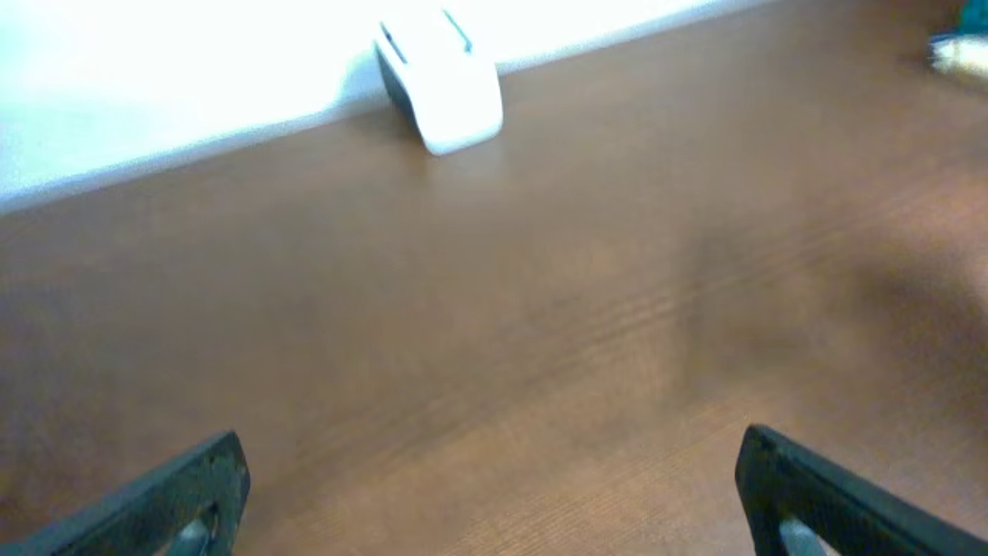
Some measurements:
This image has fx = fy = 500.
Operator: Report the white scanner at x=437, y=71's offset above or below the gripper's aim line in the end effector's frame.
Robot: up: 1.6 in
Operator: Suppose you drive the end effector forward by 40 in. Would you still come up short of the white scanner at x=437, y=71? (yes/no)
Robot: no
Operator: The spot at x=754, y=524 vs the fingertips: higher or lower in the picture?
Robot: lower
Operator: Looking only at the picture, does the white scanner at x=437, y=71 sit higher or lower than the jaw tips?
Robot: higher
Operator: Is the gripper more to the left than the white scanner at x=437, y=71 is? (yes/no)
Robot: no
